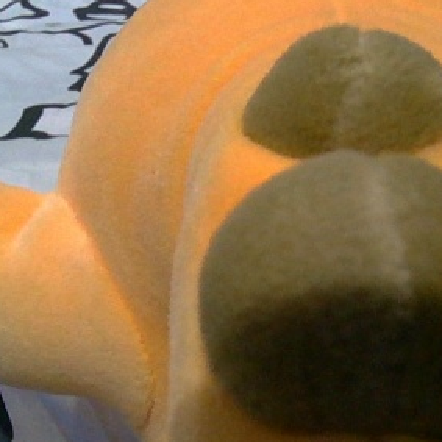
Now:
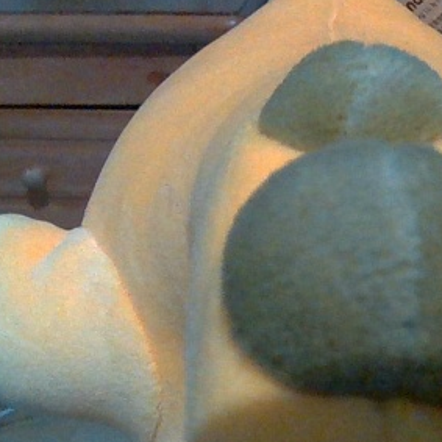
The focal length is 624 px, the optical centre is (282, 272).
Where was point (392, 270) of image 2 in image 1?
moved
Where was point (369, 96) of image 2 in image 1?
moved
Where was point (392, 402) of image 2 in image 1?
on the gripper
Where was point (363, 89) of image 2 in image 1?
moved
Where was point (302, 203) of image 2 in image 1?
moved
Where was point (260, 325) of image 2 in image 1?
moved
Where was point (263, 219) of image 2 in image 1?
moved
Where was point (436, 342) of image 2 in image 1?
moved
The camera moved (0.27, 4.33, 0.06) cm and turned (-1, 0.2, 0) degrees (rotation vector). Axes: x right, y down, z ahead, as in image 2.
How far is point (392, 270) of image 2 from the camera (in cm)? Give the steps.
In image 1: it moved, so can't triangulate
Estimated depth ≈ 5.2 cm
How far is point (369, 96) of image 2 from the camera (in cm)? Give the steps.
In image 1: it moved, so can't triangulate
Estimated depth ≈ 6.4 cm
